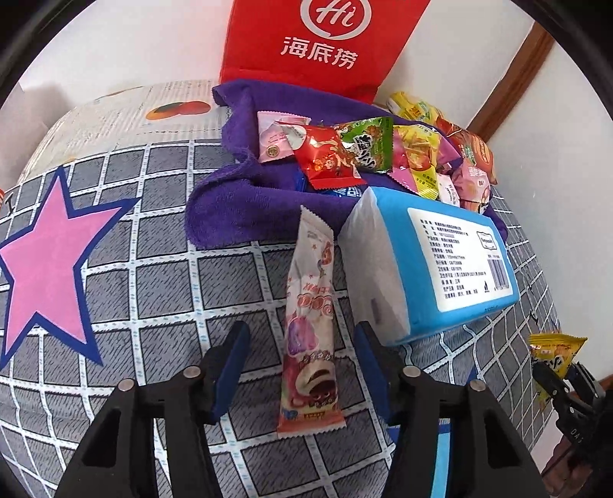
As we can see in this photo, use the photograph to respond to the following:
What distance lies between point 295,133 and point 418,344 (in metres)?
0.183

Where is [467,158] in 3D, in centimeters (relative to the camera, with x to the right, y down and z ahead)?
(29.5, -19.3, 31.0)

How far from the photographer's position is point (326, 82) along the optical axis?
0.789 ft

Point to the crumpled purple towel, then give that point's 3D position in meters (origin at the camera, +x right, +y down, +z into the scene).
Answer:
[238,192], at (-0.036, -0.042, 0.125)

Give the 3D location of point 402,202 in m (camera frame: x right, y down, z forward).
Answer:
(0.060, -0.038, 0.128)

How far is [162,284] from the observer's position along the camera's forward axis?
124 millimetres

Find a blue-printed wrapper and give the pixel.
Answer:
(343, 192)

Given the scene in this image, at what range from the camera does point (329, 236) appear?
13.1 centimetres

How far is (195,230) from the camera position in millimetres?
135

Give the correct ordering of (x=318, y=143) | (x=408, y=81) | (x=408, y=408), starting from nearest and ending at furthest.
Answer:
1. (x=408, y=408)
2. (x=318, y=143)
3. (x=408, y=81)

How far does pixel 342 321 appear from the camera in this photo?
147 millimetres

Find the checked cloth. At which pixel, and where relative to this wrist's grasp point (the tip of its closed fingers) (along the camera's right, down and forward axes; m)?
[230,276], offset (-0.044, -0.028, 0.010)

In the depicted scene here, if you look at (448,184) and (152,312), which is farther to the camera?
(448,184)

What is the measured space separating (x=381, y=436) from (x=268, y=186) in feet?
0.580

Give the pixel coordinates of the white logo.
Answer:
(326, 42)

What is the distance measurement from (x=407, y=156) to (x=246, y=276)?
0.207 m

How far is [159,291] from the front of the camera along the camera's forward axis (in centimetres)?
12.2

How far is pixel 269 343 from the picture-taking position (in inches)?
5.08

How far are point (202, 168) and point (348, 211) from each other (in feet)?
0.405

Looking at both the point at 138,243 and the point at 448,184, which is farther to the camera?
the point at 448,184

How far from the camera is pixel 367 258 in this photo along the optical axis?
132mm
